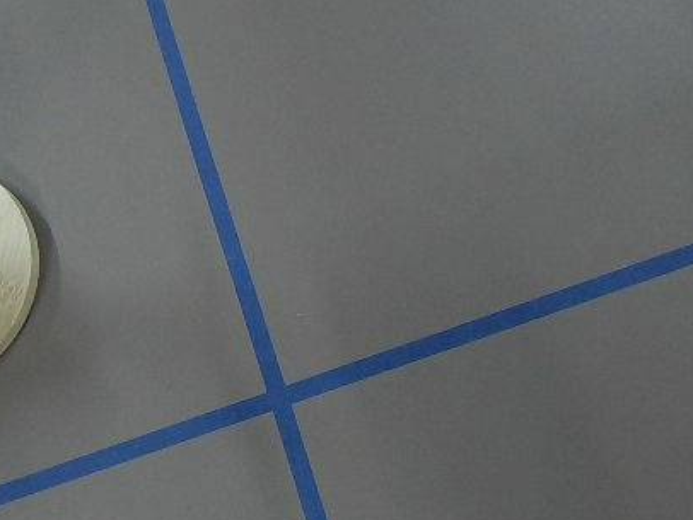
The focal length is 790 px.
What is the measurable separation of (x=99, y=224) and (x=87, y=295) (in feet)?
0.131

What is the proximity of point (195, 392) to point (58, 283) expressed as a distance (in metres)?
0.097

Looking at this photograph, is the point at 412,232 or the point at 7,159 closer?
the point at 412,232

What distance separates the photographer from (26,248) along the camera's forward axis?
1.375 feet

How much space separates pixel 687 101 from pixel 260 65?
0.229 meters

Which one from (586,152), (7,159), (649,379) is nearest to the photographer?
(649,379)

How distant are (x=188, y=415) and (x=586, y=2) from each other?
0.307 m

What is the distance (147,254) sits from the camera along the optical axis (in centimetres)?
42.6

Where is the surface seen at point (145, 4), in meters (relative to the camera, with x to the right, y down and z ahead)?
(-0.116, -0.148, 0.462)

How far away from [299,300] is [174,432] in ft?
0.302

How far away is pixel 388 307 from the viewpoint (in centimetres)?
40.7

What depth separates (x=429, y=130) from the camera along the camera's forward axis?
0.428 metres

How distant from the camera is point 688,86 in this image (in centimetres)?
42.1

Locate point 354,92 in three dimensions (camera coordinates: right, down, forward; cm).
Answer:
(0.4, -9.2, 43.7)

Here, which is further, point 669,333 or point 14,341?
point 14,341

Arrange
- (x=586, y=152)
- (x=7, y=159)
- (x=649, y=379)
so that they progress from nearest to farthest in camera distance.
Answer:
(x=649, y=379) → (x=586, y=152) → (x=7, y=159)

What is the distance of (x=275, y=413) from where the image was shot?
1.311 feet

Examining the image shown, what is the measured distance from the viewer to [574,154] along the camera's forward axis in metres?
0.417

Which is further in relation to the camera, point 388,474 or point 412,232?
point 412,232

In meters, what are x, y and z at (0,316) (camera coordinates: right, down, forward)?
(-0.180, 0.029, 0.411)

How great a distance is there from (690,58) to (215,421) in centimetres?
31.3

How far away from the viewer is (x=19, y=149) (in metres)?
0.448

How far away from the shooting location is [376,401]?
39.7 centimetres
